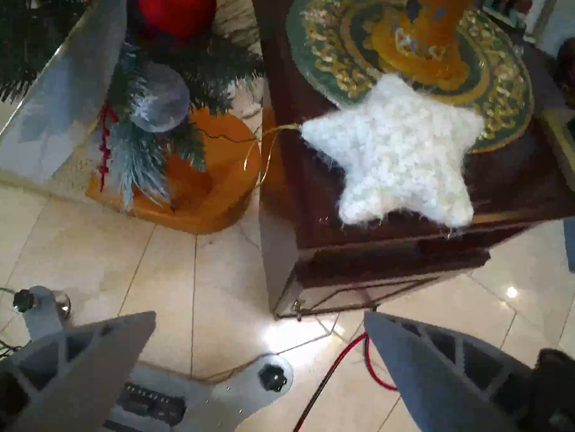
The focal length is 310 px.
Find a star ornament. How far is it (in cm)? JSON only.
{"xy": [399, 145], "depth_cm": 18.0}
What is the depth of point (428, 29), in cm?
23.4
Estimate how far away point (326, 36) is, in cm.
27.1
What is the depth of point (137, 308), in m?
0.866
